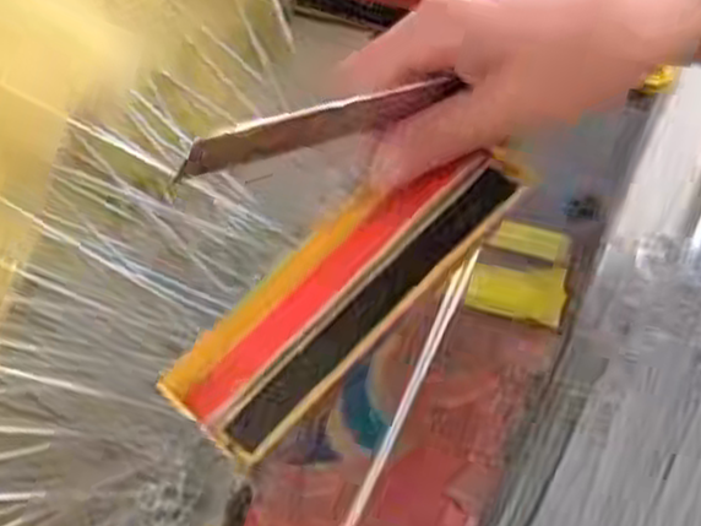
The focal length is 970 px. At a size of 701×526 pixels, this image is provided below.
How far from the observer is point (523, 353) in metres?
0.44

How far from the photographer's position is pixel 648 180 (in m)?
0.56

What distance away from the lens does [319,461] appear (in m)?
0.41

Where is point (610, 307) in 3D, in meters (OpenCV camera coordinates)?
(0.122, 0.021, 0.459)

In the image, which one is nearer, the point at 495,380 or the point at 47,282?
the point at 47,282

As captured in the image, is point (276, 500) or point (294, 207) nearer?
point (276, 500)

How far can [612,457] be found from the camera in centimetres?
43.4

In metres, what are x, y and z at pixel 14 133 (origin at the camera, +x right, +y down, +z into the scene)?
(-0.136, -0.052, 0.387)

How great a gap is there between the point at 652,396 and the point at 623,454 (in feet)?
0.10

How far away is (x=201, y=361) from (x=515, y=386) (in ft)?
0.54

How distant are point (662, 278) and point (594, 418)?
0.09 m

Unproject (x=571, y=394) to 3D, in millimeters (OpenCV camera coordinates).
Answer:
(99, 59, 441)

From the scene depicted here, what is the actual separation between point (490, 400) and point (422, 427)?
3.3cm

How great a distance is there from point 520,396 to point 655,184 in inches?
7.47

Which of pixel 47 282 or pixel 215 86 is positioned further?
pixel 215 86

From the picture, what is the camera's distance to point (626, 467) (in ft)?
1.42

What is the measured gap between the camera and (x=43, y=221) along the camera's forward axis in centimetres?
40.0

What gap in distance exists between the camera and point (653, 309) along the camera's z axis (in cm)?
46.4

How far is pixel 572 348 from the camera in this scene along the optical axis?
17.58 inches

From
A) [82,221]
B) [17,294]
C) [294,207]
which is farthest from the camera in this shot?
[294,207]

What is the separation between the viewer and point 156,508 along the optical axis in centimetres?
42.4

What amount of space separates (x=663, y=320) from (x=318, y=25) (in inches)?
10.77

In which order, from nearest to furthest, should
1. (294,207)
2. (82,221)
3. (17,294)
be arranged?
(17,294)
(82,221)
(294,207)
